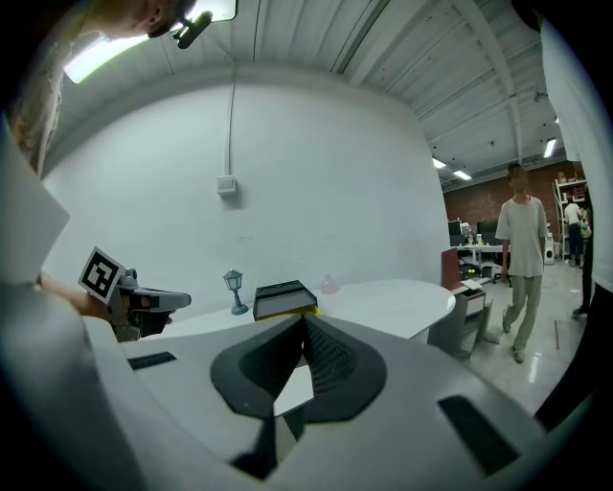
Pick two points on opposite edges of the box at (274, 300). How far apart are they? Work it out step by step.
Physical size ~ 22.5 cm
Opposite edges: (253, 304), (314, 295)
Size in the image = sqrt((314 - 253)**2 + (304 - 295)**2) = 62 px
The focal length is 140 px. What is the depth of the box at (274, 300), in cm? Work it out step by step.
Depth = focal length * physical size / size in the image = 140 * 22.5 / 62 = 50.8 cm
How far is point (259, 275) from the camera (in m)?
0.677
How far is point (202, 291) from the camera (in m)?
0.594
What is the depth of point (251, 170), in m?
0.680
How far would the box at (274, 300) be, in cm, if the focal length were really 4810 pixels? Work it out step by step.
Depth = focal length * physical size / size in the image = 4810 * 22.5 / 62 = 1745.6 cm
